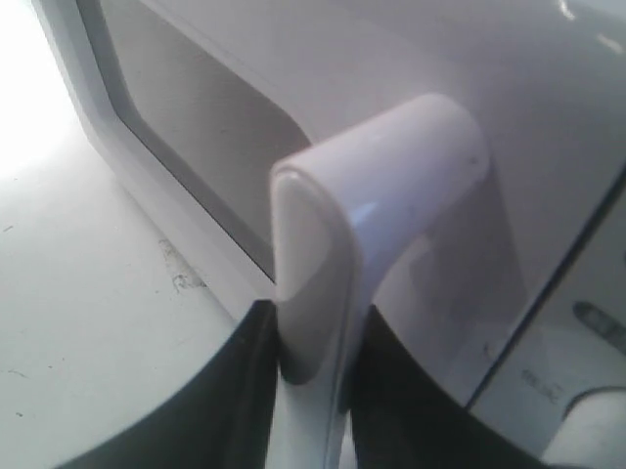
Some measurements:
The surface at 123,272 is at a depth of 30.8 cm.
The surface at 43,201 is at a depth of 34.4 cm.
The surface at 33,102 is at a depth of 41.8 cm.
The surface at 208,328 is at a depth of 28.3 cm.
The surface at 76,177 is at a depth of 36.0 cm.
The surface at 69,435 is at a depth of 24.8 cm.
